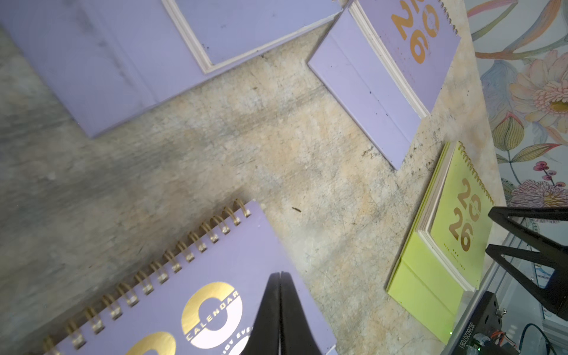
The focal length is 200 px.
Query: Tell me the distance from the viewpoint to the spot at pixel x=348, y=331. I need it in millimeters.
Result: The camera is 195 millimeters from the spot at pixel x=348, y=331.
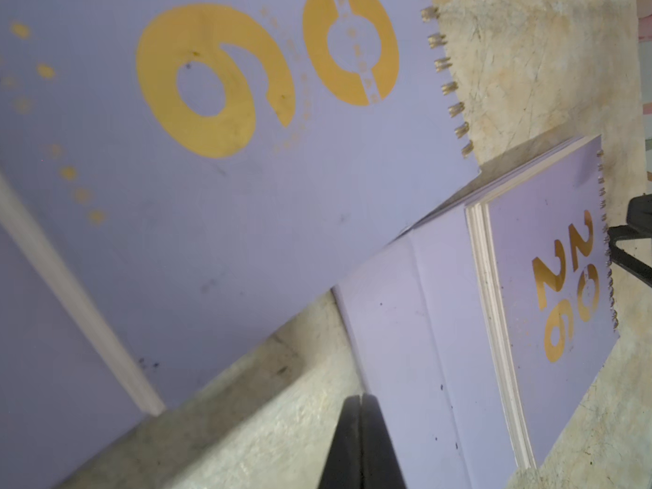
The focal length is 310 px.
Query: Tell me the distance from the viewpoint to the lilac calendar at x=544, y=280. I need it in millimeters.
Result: The camera is 161 millimeters from the lilac calendar at x=544, y=280.
